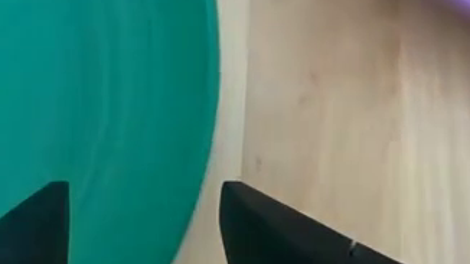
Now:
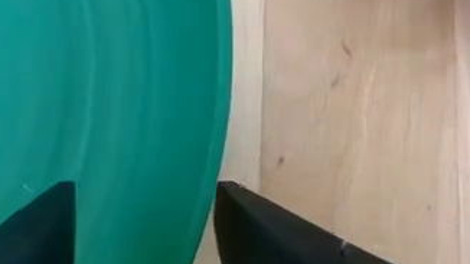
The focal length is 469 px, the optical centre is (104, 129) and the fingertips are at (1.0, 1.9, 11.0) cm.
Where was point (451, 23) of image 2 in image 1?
[398, 59]
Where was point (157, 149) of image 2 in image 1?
[158, 149]
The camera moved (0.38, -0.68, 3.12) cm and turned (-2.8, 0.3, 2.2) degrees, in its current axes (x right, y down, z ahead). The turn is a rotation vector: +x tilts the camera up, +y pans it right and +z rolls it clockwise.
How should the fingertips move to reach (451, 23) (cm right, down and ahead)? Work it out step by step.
In image 1: (398, 59)
Lens distortion: small
With the camera's turn undone = (398, 59) rotated by (2.8, -0.3, -2.2) degrees = (394, 24)
Parallax in x = 394 - 451 = -57 px
Pixels from centre = 394 - 104 = 290 px
Depth = (focal length × move right - pixels from centre × move ahead) / parallax = (469 × 0.38 - 290 × 3.12) / (-57) = (178.22 - 904.8) / (-57) = -726.58 / (-57) = 12.7 cm
Right of the camera = (x - centre x) × depth / focal length = (451 - 104) × 12.7 / 469 = 9.4 cm
Down from the camera = (y - centre y) × depth / focal length = (23 - 129) × 12.7 / 469 = -2.9 cm
Offset = (right, down, depth) - fingertips = (9.4, -2.9, 12.7) - (1.0, 1.9, 11.0) = (8.4, -4.8, 1.7) cm
Between the fingers? no
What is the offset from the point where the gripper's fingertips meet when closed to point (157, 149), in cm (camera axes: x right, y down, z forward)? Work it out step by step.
In image 1: (158, 149)
Lens distortion: small
With the camera's turn undone = (158, 149) rotated by (2.8, -0.3, -2.2) degrees = (156, 124)
Parallax in y = 124 - 149 = -25 px
Pixels from centre = 124 - 129 = -5 px
Depth = (focal length × move down - pixels from centre × move ahead) / parallax = (469 × (-0.68) - (-5) × 3.12) / (-25) = (-318.92 - (-15.6)) / (-25) = -303.32 / (-25) = 12.1 cm
Right of the camera = (x - centre x) × depth / focal length = (157 - 104) × 12.1 / 469 = 1.4 cm
Down from the camera = (y - centre y) × depth / focal length = (149 - 129) × 12.1 / 469 = 0.5 cm
Offset = (right, down, depth) - fingertips = (1.4, 0.5, 12.1) - (1.0, 1.9, 11.0) = (0.4, -1.4, 1.1) cm
Between the fingers? no
